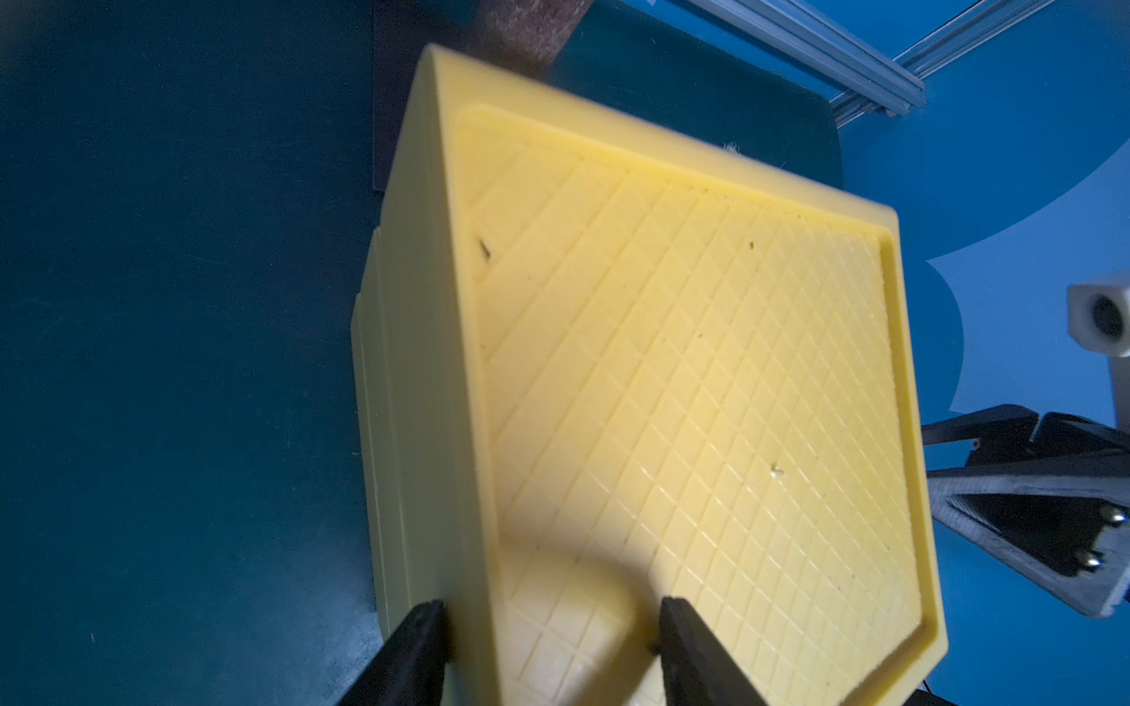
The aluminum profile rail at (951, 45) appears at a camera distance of 21.1 inches.
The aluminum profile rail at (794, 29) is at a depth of 18.7 inches.
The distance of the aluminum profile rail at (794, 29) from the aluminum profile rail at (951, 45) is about 10.2 inches.
